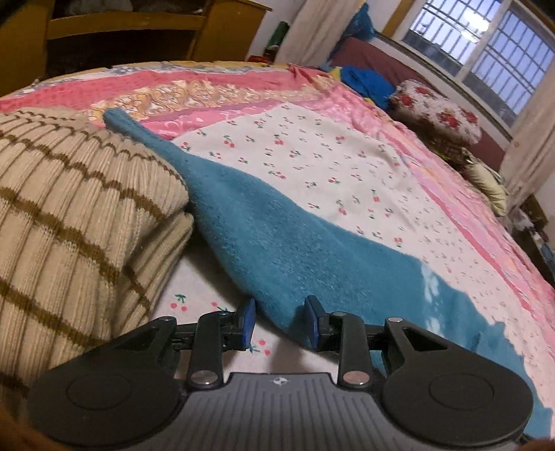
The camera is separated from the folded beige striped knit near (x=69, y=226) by 63 mm.
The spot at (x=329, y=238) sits 198 mm from the camera.
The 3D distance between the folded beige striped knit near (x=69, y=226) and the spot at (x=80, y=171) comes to 26 mm.
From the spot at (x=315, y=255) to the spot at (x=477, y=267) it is 419 mm.
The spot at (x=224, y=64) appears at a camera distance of 598 mm.
